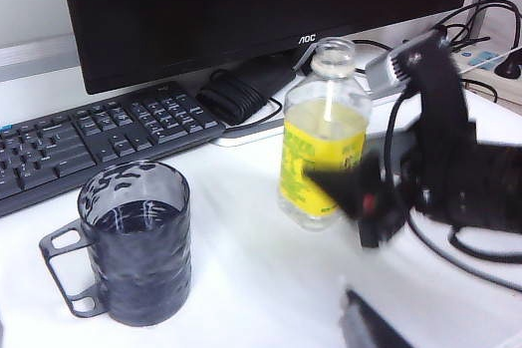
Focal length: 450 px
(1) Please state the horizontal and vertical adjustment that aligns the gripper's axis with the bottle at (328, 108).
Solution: 9.8 cm right; 7.8 cm down
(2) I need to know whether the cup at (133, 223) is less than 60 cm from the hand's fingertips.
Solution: Yes
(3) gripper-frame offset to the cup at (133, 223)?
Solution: 5.6 cm left; 16.7 cm down; 22.0 cm forward
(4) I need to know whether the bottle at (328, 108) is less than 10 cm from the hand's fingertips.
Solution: No
